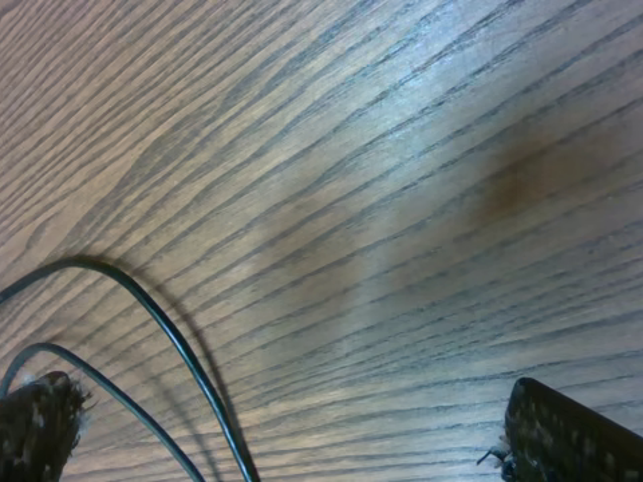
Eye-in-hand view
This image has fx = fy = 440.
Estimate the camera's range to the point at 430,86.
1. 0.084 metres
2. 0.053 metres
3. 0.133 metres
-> 3
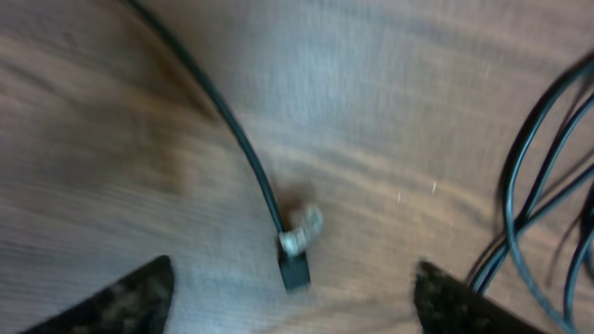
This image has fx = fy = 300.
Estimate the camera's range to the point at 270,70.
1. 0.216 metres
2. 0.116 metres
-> 2
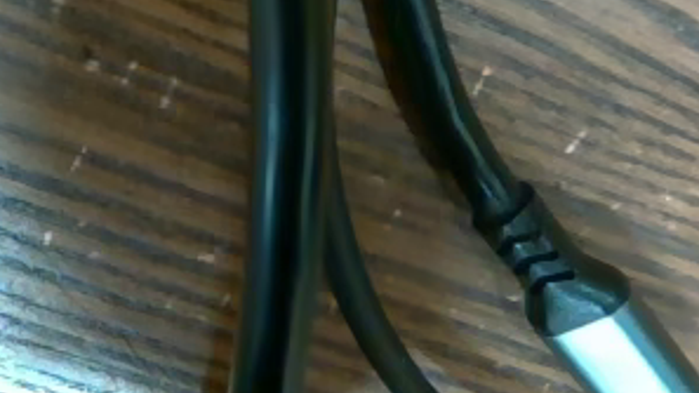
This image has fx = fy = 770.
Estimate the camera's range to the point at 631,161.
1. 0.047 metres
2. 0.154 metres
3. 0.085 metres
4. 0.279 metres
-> 3
